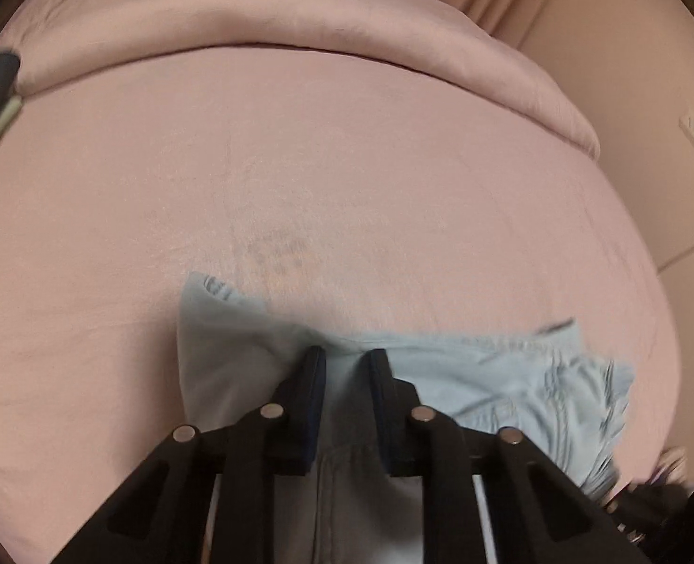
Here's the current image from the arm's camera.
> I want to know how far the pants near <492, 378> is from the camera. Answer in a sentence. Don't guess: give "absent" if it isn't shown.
The photo places the pants near <492, 378> at a depth of 14 cm.
